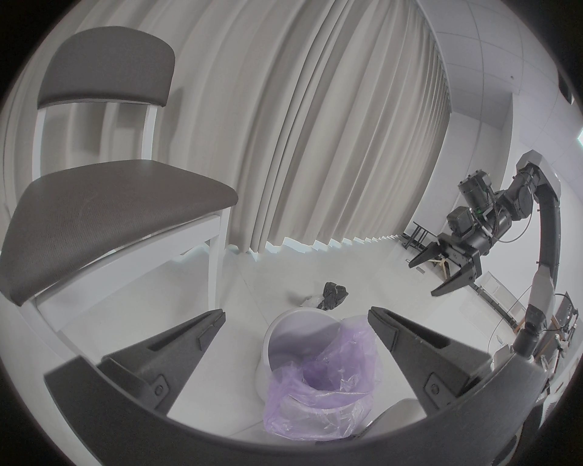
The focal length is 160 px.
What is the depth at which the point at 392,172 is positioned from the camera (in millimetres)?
1336

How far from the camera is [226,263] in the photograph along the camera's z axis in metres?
0.741

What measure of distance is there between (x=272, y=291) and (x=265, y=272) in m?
0.123

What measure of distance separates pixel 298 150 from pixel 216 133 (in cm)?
40.8

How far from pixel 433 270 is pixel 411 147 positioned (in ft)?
5.451

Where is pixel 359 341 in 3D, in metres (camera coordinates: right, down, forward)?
(0.136, 0.217, 0.263)

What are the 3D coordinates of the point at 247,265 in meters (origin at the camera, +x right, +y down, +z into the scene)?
(-0.226, 0.163, 0.772)

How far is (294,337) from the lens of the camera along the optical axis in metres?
0.391

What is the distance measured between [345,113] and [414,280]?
152.4cm

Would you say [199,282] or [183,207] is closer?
[183,207]

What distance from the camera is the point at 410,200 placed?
6.808 ft

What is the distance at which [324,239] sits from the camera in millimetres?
1202

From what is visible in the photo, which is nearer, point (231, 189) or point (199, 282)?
point (231, 189)

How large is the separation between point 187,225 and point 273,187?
0.516 meters

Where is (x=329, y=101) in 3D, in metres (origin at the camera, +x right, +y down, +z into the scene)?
(0.189, -0.655, 0.621)

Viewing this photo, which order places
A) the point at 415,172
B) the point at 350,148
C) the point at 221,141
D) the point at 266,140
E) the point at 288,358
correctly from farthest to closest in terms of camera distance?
the point at 415,172 > the point at 350,148 > the point at 266,140 > the point at 221,141 > the point at 288,358

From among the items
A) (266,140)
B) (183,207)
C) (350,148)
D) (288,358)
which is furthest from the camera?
(350,148)

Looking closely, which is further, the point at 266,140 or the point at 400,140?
the point at 400,140

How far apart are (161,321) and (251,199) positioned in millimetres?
589

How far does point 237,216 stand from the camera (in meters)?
0.747

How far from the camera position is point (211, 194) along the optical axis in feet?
0.758

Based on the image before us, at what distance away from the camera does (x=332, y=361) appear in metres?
0.226

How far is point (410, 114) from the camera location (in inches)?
40.94
